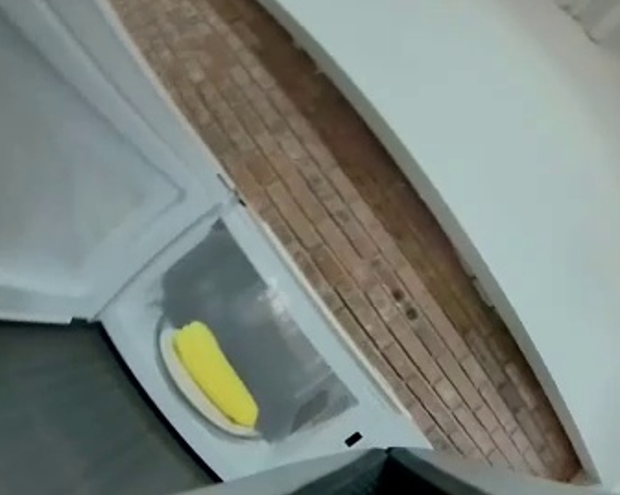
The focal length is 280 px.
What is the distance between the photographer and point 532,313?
1.965 feet

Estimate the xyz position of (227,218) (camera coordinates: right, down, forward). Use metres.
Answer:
(-0.096, -0.034, 0.341)

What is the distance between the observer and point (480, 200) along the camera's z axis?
2.219ft

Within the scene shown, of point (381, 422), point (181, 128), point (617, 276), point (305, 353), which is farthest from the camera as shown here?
point (617, 276)

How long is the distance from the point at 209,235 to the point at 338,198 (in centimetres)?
52.1

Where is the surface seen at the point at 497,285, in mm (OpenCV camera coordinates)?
(496, 83, 631)

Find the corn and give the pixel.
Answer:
[213, 375]

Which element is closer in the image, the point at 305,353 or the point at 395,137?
the point at 305,353

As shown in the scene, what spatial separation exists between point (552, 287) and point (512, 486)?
0.86m

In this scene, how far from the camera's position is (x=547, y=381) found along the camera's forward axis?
1.898 feet

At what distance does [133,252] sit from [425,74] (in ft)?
2.87

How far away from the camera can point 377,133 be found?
82.2 centimetres

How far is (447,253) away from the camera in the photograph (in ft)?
2.55

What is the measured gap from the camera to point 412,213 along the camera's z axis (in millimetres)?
811

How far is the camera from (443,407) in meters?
0.68

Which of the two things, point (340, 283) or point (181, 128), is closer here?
point (181, 128)

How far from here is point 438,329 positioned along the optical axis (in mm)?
734

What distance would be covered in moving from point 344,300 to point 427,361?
1.019ft
